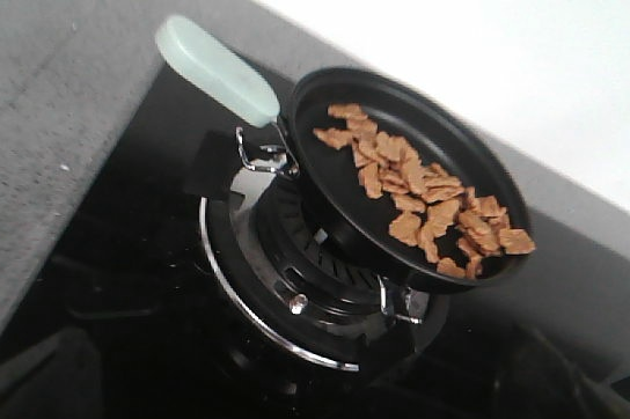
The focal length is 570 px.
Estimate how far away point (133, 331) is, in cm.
27.8
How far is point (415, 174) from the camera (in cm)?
33.4
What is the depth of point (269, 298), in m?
0.313
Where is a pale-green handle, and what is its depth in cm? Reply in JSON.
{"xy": [203, 60], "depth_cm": 24.0}
